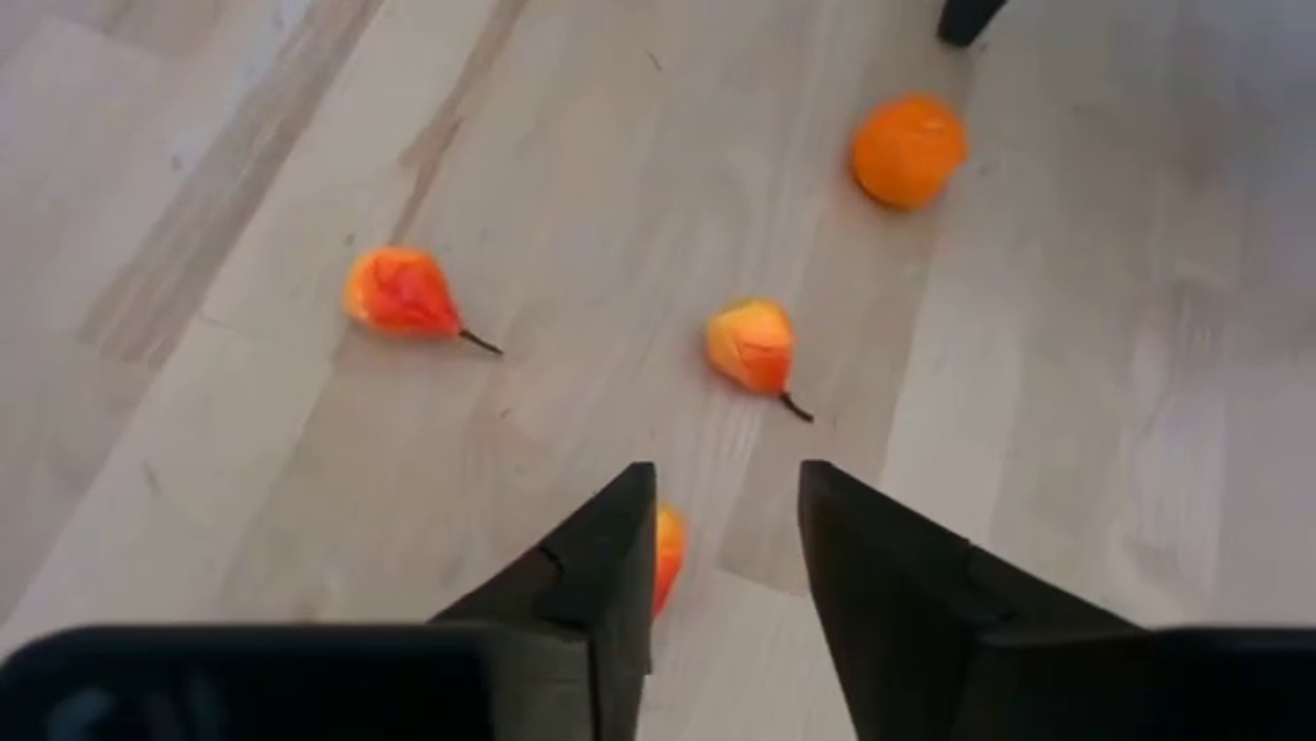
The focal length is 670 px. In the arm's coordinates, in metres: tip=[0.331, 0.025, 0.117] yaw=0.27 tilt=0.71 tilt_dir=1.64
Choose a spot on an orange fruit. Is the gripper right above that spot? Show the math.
Orange fruit: pixel (911, 140)
Where the gripper would land: (634, 545)
Error right in the image ≈ 0.098 m
Error up in the image ≈ 0.144 m
Image right, in the arm's axes = (cos(yaw), sin(yaw)) = (cos(0.27), sin(0.27)) = (0.964, 0.267)
Image up, in the arm's axes = (-sin(yaw), cos(yaw)) = (-0.267, 0.964)
Move = error right · image right + error up · image up = 0.098 · (0.964, 0.267) + 0.144 · (-0.267, 0.964) = (0.056, 0.165) m
Target = tip + move = (0.331, 0.025) + (0.056, 0.165) = (0.387, 0.190) m
Distance to move = √(0.056² + 0.165²) = 0.174 m
Lined up (within 0.02 m)? 0.174 ≥ 0.02, so no
